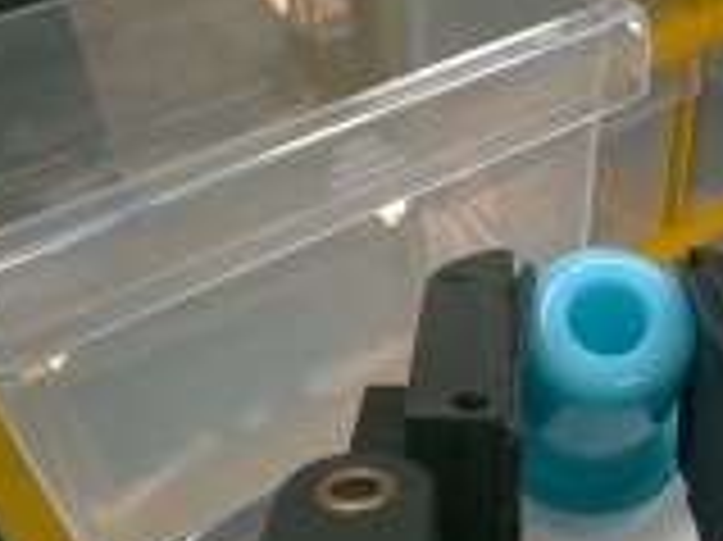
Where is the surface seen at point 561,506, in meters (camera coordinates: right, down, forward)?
(0.021, 0.025, 0.102)

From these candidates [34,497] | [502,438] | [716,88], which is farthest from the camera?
[716,88]

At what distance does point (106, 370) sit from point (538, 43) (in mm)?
86

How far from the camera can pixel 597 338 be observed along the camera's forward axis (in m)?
0.104

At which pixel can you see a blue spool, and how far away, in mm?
(607, 388), 92 mm

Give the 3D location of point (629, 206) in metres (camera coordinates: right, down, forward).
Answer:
(0.102, -0.024, 0.365)

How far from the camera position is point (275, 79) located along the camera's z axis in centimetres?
21.7

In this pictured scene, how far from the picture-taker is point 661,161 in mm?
359

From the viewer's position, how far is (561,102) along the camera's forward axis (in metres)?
0.163

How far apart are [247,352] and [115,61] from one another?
6.5 cm

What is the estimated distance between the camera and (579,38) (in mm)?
158

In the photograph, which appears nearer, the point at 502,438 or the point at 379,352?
the point at 502,438

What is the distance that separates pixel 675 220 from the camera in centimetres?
37.8

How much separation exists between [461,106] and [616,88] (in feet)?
0.108

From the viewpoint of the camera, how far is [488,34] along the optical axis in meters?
0.206

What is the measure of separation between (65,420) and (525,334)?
0.091m

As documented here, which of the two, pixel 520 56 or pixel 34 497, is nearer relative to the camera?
pixel 520 56

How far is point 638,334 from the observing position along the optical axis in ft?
0.333
